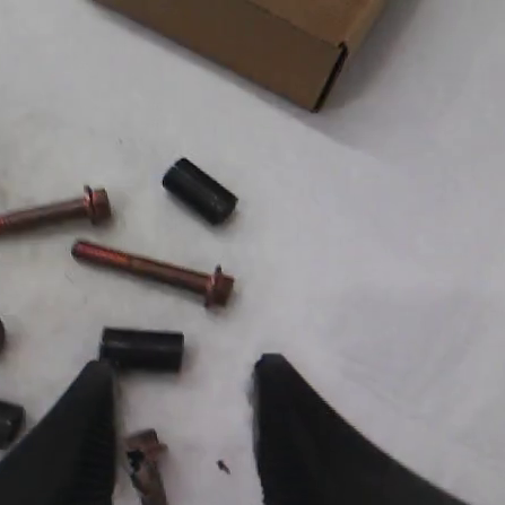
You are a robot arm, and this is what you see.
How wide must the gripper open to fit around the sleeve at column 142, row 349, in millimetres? around 15 millimetres
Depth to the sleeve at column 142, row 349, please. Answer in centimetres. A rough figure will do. around 22 centimetres
